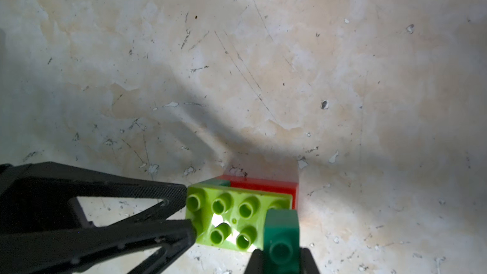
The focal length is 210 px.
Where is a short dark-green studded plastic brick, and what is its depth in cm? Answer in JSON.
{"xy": [280, 233], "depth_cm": 8.0}
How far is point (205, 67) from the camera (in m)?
0.181
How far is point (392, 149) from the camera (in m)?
0.155
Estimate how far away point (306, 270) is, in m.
0.072
